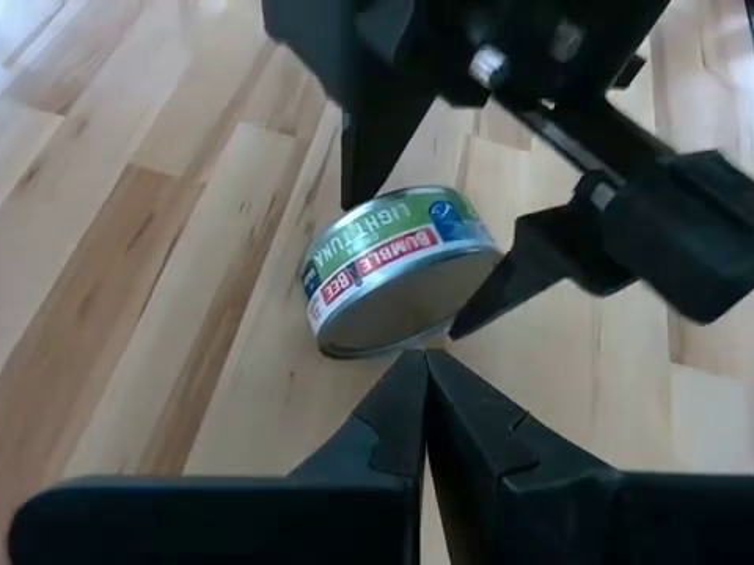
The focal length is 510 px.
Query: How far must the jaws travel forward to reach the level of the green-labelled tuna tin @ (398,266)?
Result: I'd say 7.2 cm.
